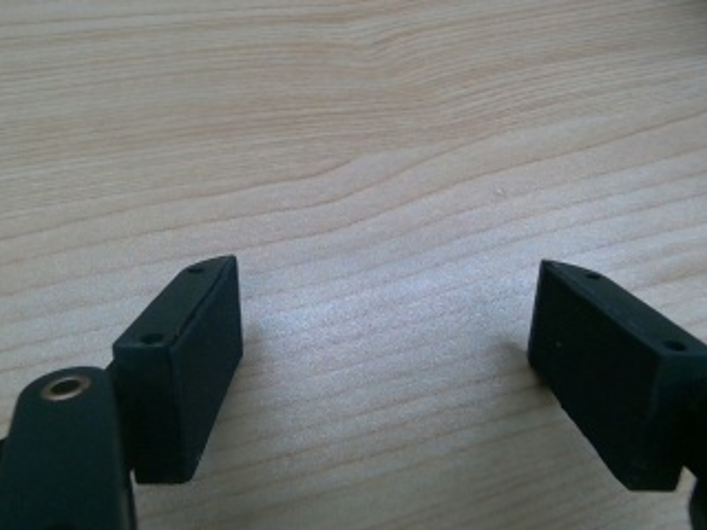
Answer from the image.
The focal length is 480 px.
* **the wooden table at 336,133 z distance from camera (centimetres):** 14.5
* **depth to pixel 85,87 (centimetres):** 15.1
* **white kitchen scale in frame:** NO
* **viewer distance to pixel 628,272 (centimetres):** 12.6
